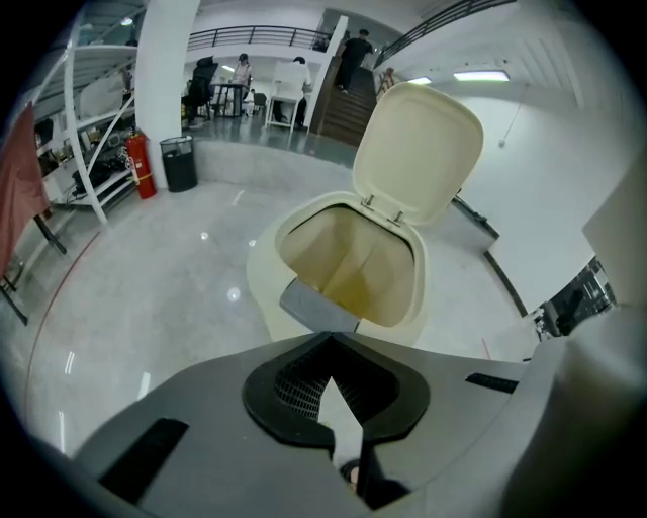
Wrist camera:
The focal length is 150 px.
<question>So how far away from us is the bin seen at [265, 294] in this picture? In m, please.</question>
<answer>Around 0.127m.</answer>
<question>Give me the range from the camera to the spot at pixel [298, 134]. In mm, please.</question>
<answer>1558mm or so.</answer>
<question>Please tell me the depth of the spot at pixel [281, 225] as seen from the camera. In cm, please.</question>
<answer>I'd say 17.8cm.</answer>
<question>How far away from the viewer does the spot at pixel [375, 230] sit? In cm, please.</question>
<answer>30.7cm from the camera.</answer>
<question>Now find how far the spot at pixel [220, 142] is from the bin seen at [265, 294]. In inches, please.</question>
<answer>They're about 46.3in apart.</answer>
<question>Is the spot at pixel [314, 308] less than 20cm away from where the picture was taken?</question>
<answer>Yes</answer>
